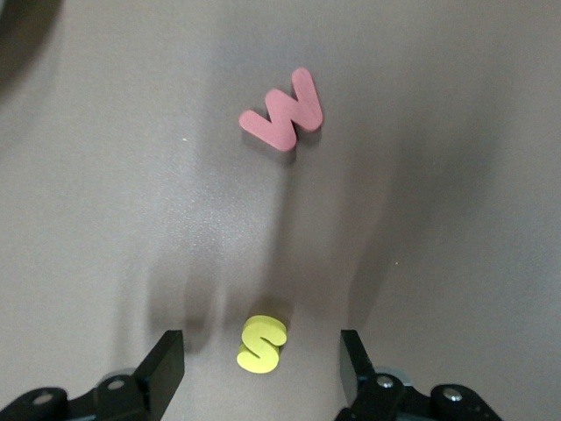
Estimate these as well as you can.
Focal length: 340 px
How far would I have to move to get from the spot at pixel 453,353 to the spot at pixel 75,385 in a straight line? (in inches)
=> roughly 7.2 in
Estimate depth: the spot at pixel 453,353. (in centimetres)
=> roughly 16.3 cm
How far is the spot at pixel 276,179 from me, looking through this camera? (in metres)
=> roughly 0.154 m
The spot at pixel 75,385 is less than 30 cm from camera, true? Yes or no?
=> yes
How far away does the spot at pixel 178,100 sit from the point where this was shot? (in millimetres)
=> roughly 150 mm
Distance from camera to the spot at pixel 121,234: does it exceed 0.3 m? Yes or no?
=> no
